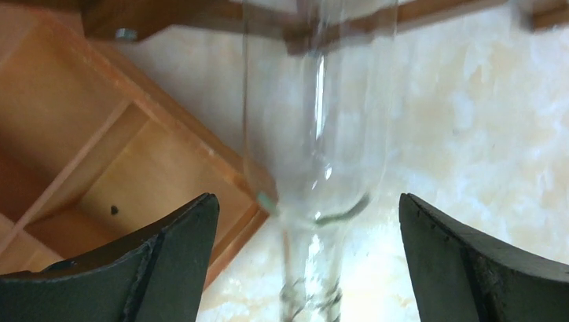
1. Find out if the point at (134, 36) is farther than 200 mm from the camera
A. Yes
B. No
B
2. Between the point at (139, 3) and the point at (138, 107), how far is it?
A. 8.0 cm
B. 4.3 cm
A
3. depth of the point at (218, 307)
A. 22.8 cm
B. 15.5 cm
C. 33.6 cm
A
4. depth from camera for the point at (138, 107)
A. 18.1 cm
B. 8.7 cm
A
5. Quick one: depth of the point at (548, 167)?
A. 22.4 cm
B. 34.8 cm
A
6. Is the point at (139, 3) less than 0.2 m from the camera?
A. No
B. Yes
B
